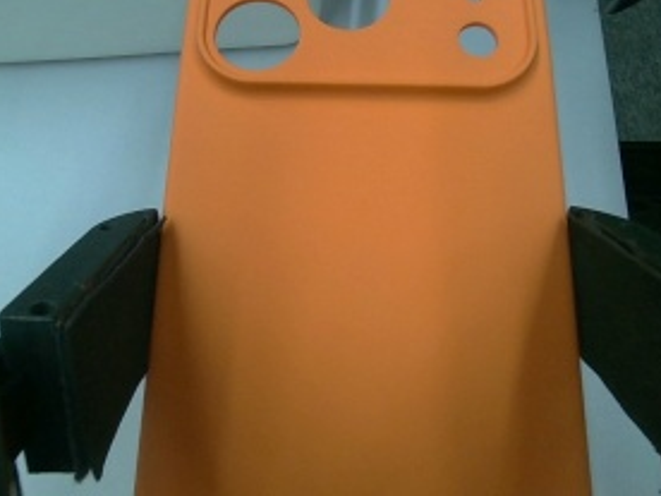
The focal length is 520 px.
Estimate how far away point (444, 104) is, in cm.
9.2
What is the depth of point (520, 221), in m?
0.087
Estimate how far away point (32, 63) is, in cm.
30.3
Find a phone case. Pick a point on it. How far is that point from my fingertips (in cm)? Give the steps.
Where the fingertips would meet: pixel (348, 243), depth: about 11.4 cm
Phone case: pixel (365, 365), depth: about 8.0 cm
Forward = object depth - fingertip depth = 8.0 - 11.4 = -3.4 cm
Right of the fingertips: about 0.0 cm
Down from the fingertips: about 1.7 cm
Total distance = sqrt(forward^2 + right^2 + down^2) = sqrt((-3.4)^2 + 0.0^2 + 1.7^2) = 3.8 cm
